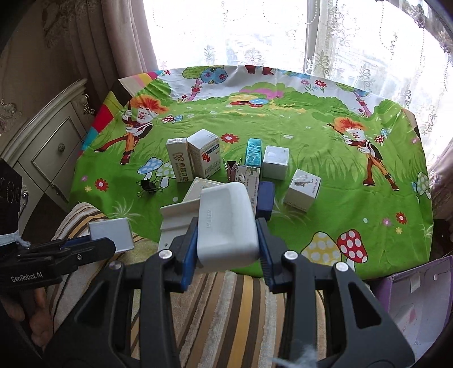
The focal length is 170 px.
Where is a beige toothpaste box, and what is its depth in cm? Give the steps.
Location: (178, 158)
Edges: (170, 162), (190, 158)
Apparent span = √((190 - 170)² + (162 - 158)²) = 20 px
Actual span ≈ 3.1 cm
Distance = focal length · actual span / apparent span = 170 · 3.1 / 20 = 26.4 cm
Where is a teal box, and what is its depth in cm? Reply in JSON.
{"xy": [253, 151], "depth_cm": 28.8}
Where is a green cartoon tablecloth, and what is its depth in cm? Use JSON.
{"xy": [326, 198], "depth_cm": 25.3}
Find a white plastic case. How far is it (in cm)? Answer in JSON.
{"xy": [226, 224], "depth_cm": 9.9}
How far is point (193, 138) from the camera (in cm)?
25.9
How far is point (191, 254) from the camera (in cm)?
8.5
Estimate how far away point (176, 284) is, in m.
0.06
